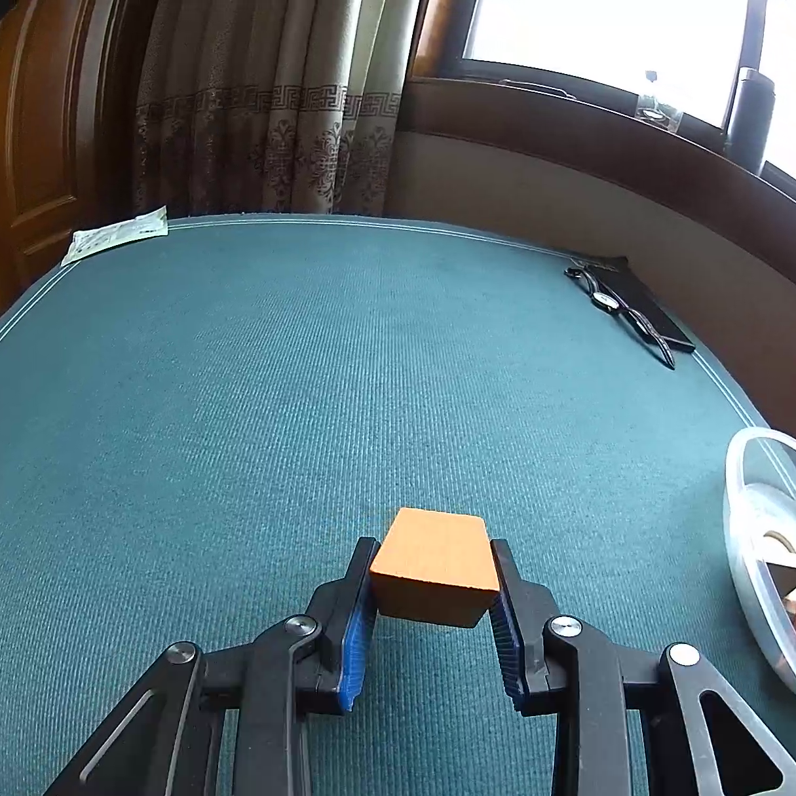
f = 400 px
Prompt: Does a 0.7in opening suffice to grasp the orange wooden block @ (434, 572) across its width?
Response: No

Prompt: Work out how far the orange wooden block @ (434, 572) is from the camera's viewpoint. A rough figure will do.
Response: 4in

